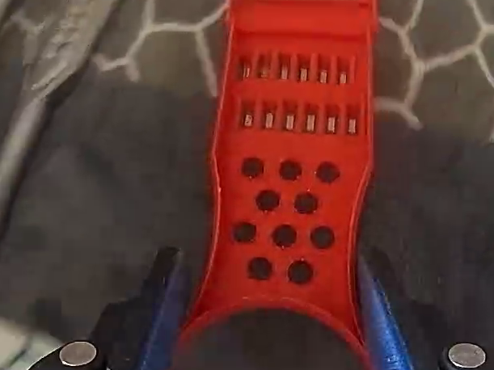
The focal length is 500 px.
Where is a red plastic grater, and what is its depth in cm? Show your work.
Position in the image: (292, 129)
Edges: (212, 151), (370, 174)
Apparent size = √((370 - 212)² + (174 - 151)²) = 160 px
Real size ≈ 4.2 cm
Depth = focal length · real size / apparent size = 500 · 4.2 / 160 = 13.1 cm
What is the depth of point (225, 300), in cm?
11.6
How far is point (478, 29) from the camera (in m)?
0.162
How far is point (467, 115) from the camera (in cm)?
15.1
